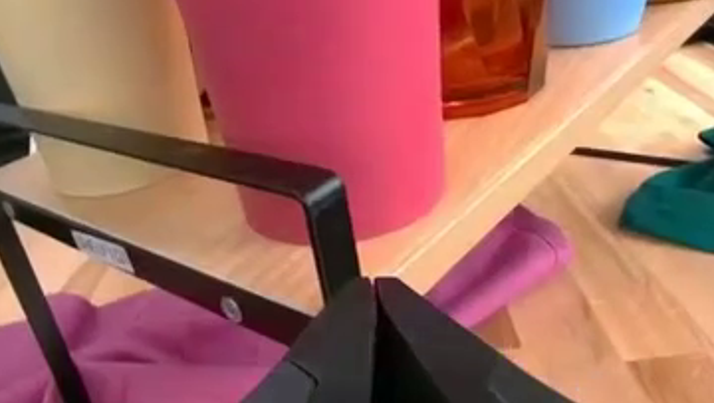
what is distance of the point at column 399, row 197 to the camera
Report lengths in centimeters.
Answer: 16.3
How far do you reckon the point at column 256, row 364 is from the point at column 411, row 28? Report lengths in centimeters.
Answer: 22.7
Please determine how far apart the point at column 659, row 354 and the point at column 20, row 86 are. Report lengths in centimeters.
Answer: 30.5
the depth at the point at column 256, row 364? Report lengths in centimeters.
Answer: 32.7
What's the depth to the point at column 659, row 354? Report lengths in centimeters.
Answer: 32.3
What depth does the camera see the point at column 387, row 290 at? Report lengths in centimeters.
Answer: 9.9
